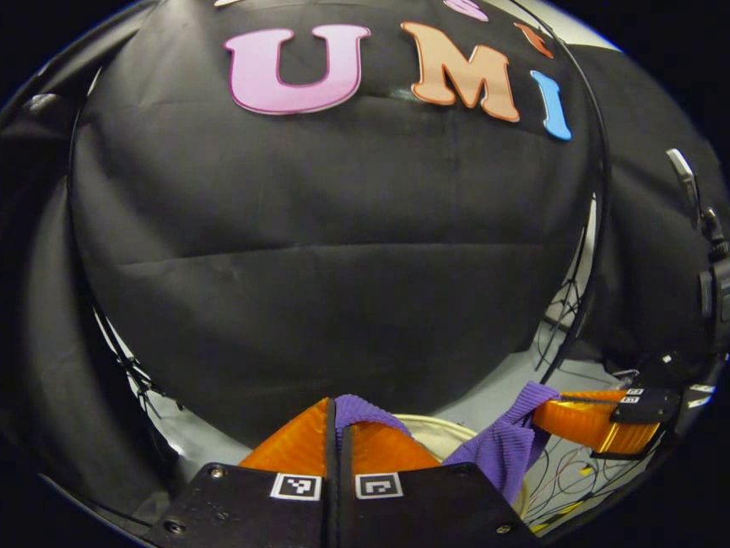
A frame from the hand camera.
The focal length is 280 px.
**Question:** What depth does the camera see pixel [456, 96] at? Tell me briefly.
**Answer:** About 426mm.

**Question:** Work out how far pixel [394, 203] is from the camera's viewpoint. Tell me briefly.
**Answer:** Around 469mm.

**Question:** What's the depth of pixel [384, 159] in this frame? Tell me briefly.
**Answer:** Roughly 447mm.

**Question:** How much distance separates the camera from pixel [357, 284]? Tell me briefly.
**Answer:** It's about 492mm away.

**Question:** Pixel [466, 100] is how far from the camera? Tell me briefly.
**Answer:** I'd say 433mm.

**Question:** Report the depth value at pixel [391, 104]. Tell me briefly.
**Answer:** Around 416mm.

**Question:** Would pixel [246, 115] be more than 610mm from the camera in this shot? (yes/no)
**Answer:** No.

